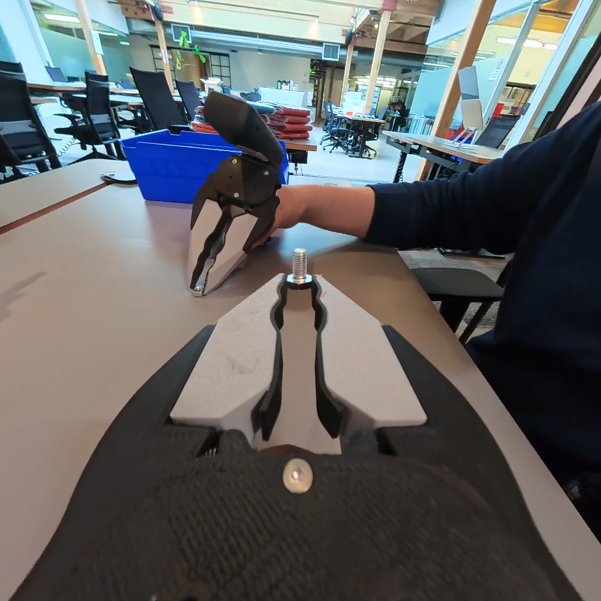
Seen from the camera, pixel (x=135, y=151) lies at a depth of 0.440 m.
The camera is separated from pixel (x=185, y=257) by 0.347 m.
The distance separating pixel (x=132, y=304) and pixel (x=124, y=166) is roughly 0.642 m.
